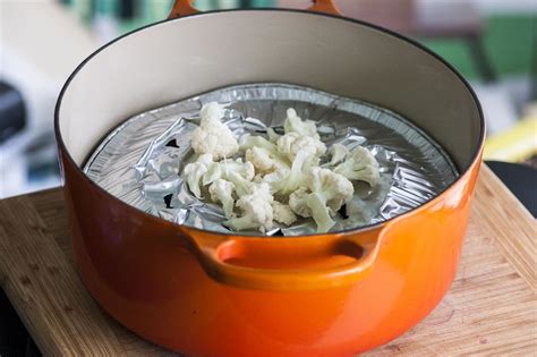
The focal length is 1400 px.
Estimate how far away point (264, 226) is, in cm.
86.0
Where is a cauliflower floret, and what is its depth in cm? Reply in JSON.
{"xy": [326, 196], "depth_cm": 87.9}
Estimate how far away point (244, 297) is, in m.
0.782
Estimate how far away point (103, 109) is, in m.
0.961
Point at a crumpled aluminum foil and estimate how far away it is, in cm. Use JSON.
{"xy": [254, 110], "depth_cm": 101.1}
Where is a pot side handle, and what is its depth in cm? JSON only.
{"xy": [288, 258], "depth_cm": 77.2}
